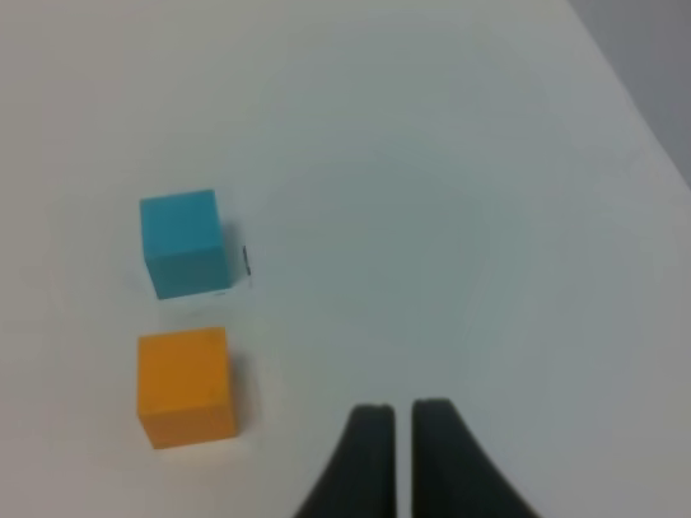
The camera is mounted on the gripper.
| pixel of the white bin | Not visible. |
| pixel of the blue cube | (186, 242) |
